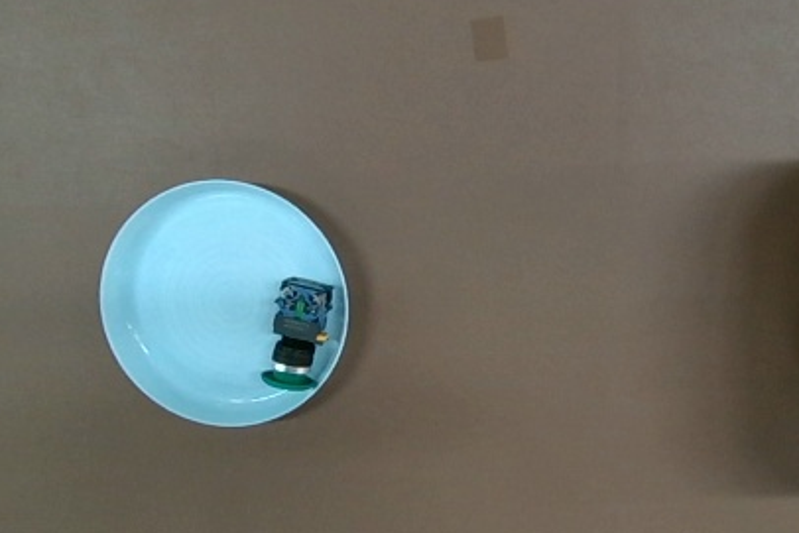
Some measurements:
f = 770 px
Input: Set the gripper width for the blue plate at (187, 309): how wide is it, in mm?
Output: 186 millimeters or so.
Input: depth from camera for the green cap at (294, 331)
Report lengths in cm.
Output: About 54.8 centimeters.
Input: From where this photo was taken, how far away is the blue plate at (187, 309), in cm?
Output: Somewhere near 57.3 centimeters.
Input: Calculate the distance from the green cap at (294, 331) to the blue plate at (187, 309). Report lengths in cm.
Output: Around 9.3 centimeters, point to point.
